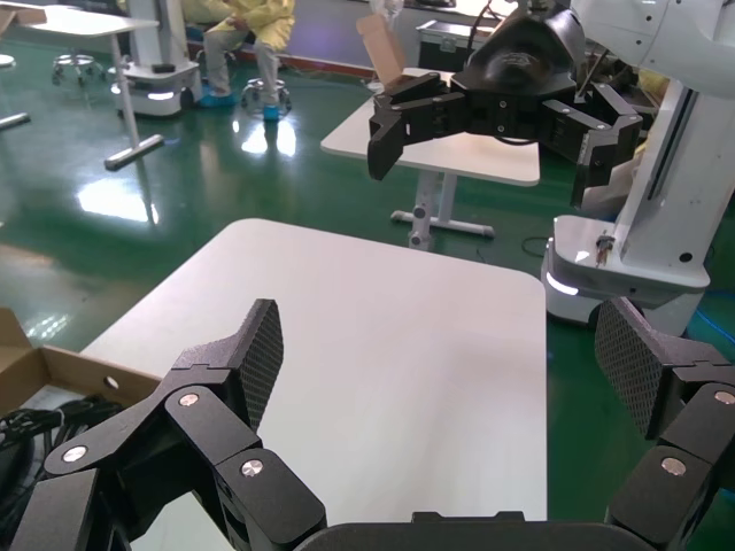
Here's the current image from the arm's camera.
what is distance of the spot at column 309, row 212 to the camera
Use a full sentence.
The z-distance from the camera to the spot at column 309, row 212 is 2815 mm.
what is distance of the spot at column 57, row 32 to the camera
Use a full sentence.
The z-distance from the camera to the spot at column 57, row 32 is 2724 mm.
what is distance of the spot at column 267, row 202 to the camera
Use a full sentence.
The z-distance from the camera to the spot at column 267, row 202 is 2890 mm.
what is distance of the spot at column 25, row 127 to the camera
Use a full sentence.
The z-distance from the camera to the spot at column 25, row 127 is 3664 mm.
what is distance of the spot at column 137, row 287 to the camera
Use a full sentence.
The z-distance from the camera to the spot at column 137, row 287 is 2167 mm.
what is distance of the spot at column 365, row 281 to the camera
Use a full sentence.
The z-distance from the camera to the spot at column 365, row 281 is 833 mm.
